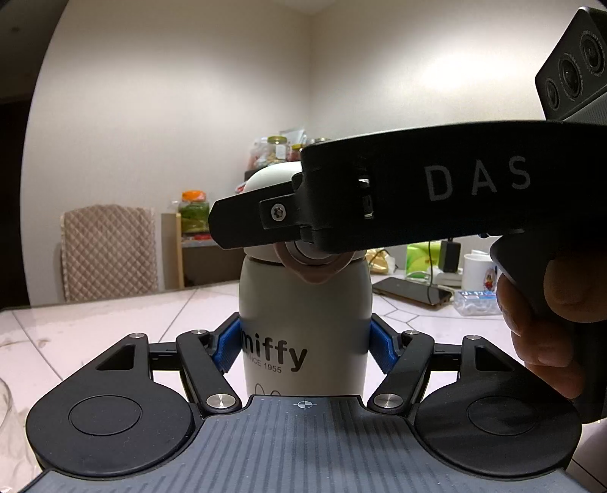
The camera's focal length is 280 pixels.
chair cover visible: Yes.
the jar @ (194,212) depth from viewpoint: 45 inches.
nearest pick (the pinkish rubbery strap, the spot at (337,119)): The pinkish rubbery strap.
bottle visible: Yes.
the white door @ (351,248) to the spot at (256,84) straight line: Can't see any white door.
